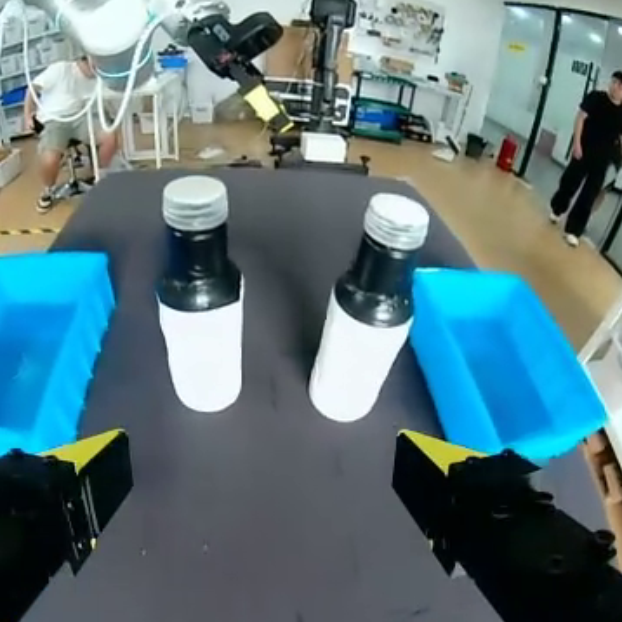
Which object is smaller, the grey cap at <197, 198> or the bottle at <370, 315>, in terms of real physical size?
Answer:
The grey cap
The grey cap at <197, 198> is the target. Which way does the bottle have to move in the image to reach it, right or left?
Answer:
Left
Image question: is the grey cap at <197, 198> up or down from the bottle?
Answer:
Up
